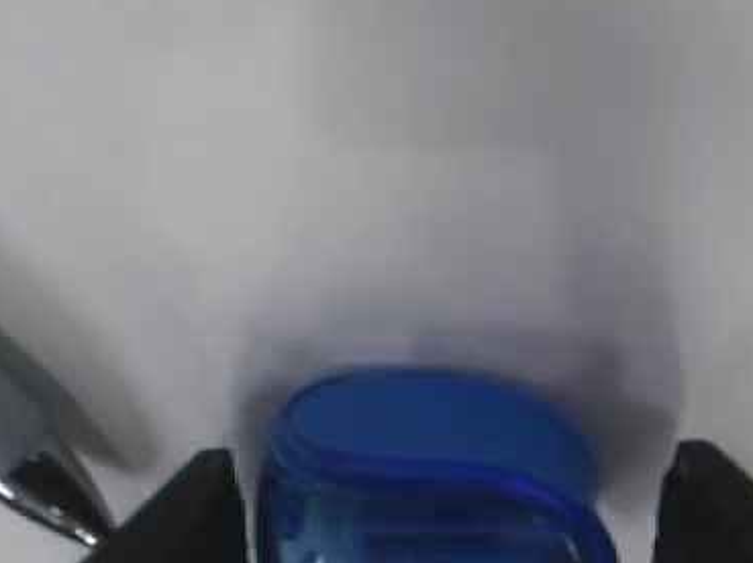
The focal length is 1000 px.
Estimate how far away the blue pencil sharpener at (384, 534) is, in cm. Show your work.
Real size: about 3.6 cm
Edges: (258, 534), (607, 534)
Apparent size = 607 - 258 = 349 px
Depth = focal length * real size / apparent size = 1000 * 3.6 / 349 = 10.3 cm
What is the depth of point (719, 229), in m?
0.109
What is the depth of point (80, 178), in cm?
10.5
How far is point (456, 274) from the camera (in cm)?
11.1
